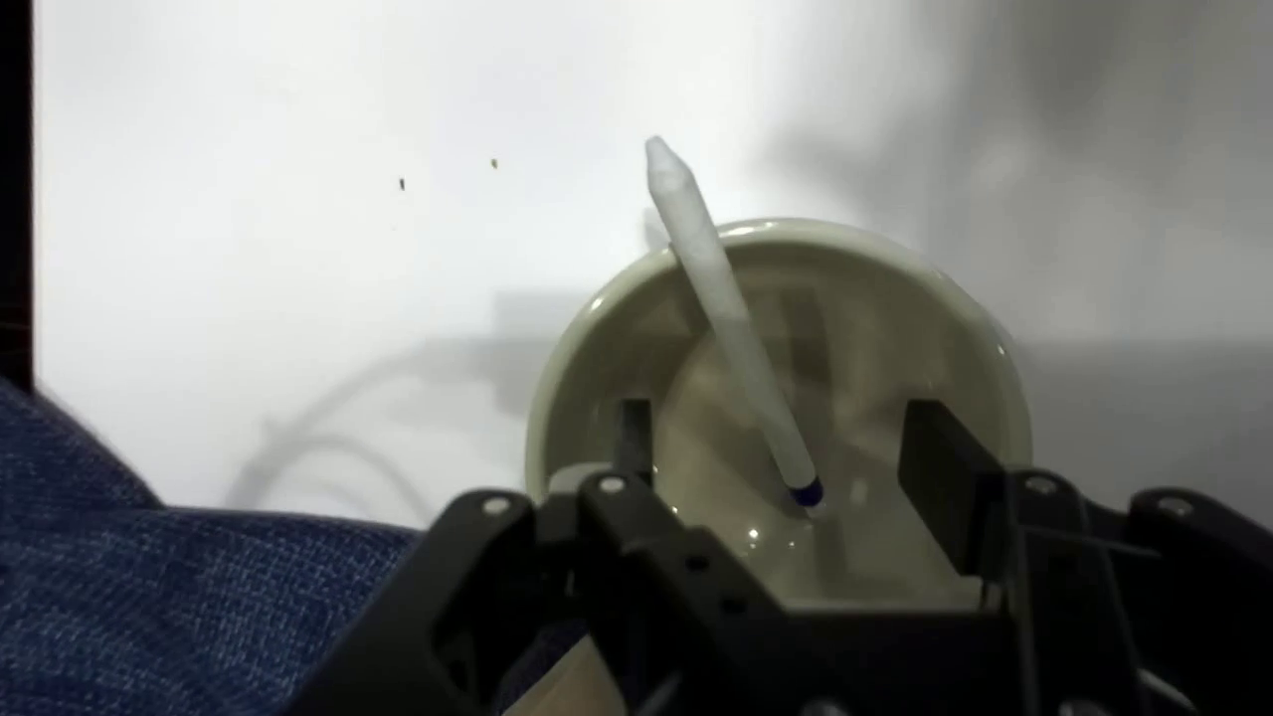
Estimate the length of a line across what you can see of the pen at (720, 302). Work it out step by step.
True size ≈ 13.5 cm
Edges: (651, 138), (810, 513)
Apparent size = sqrt((810 - 651)^2 + (513 - 138)^2) = 407 px
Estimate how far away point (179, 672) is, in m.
0.25
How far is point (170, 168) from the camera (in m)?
0.24
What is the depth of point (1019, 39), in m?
0.22
